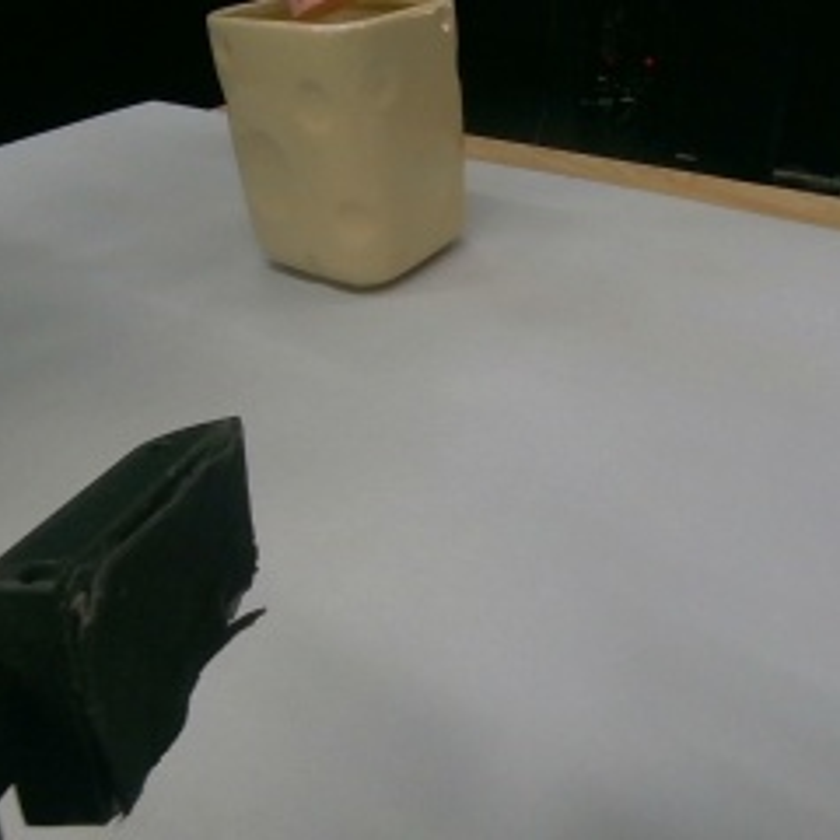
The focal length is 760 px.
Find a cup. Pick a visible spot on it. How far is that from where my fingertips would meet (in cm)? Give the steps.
Where the fingertips would meet: at (552, 477), depth ≈ 11.2 cm
Cup: at (341, 89), depth ≈ 28.6 cm
Ahead = object depth - fingertip depth = 28.6 - 11.2 = 17.4 cm
Right of the fingertips ≈ -6.6 cm
Down from the fingertips ≈ -13.4 cm
Total distance = √(ahead² + right² + down²) = √(17.4² + (-6.6)² + (-13.4)²) = 22.9 cm
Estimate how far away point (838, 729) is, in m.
0.171
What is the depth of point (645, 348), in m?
0.299
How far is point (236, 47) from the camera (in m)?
0.299
